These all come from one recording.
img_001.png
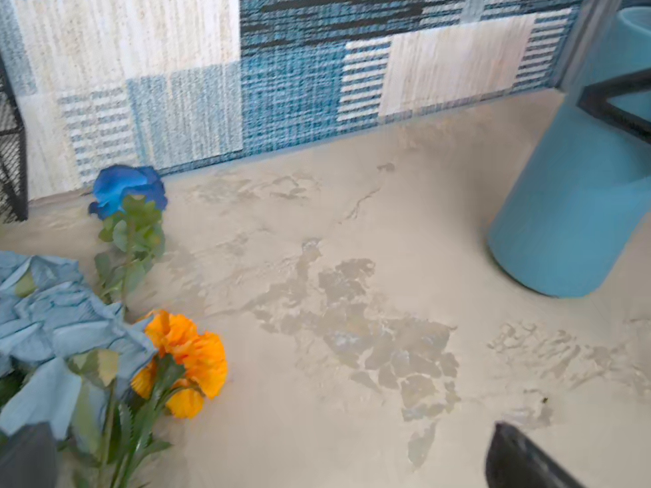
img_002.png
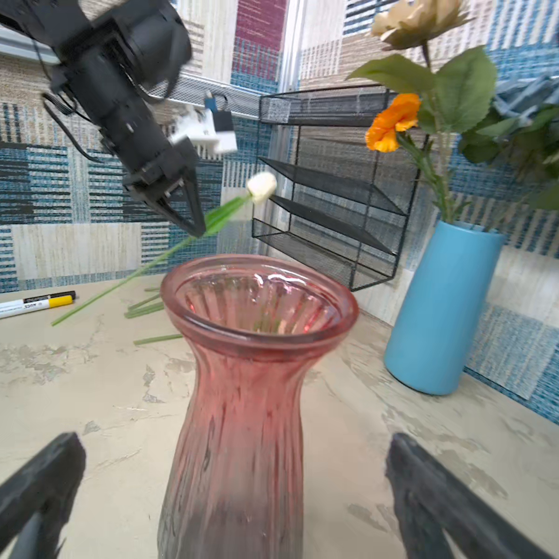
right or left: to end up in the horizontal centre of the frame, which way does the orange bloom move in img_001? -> Right
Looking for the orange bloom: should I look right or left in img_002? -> Right
